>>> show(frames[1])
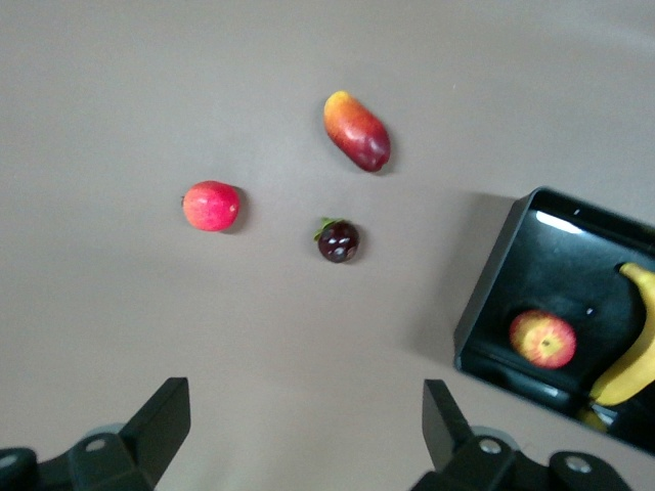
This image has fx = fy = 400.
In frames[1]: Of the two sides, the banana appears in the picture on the right.
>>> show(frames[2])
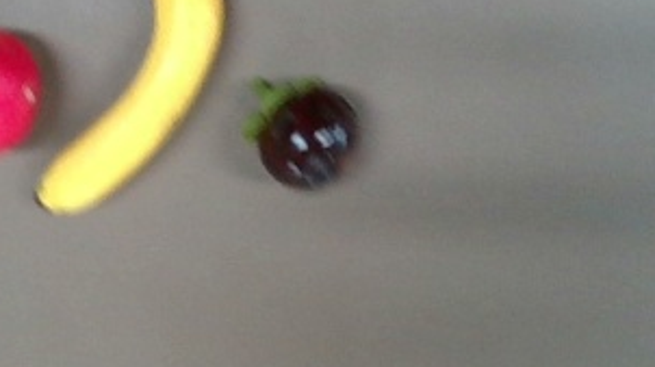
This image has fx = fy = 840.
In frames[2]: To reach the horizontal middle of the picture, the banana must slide right.
